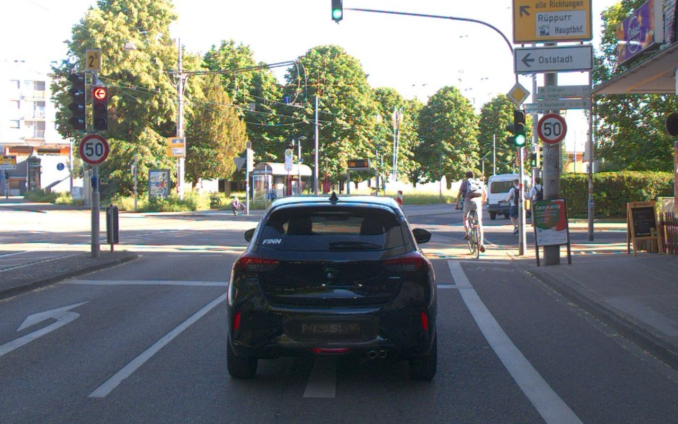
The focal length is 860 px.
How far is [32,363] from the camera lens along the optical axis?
7.51 meters

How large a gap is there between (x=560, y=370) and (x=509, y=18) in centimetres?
1086

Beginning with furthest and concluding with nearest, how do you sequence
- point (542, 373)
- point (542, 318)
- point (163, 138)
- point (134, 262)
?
point (163, 138), point (134, 262), point (542, 318), point (542, 373)

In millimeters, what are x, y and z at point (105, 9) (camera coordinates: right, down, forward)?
(-16379, -13542, 60234)

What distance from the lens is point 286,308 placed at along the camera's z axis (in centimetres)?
645

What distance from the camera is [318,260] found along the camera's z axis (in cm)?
647

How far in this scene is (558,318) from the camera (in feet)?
33.2

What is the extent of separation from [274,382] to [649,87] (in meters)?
12.8

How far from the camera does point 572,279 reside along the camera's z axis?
13.3 meters

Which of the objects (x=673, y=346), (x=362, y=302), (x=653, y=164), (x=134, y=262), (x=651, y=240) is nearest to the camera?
(x=362, y=302)

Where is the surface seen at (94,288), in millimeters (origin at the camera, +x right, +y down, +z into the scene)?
(-3654, 1086, 12965)

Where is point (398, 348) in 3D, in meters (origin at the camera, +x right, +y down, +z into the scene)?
(0.44, 0.97, 6.41)

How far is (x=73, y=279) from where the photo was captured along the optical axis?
13.9 m

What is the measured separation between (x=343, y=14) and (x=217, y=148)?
43736 millimetres

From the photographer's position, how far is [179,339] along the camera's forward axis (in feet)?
28.4

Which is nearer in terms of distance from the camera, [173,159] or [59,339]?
[59,339]

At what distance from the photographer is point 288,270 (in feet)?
22.0

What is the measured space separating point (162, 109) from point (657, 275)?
1961 inches

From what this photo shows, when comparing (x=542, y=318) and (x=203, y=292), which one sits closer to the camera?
(x=542, y=318)

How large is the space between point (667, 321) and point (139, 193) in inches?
2177

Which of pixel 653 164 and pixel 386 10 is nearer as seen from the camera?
pixel 386 10

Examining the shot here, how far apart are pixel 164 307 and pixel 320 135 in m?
64.3

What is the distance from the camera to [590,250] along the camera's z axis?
20.0 m
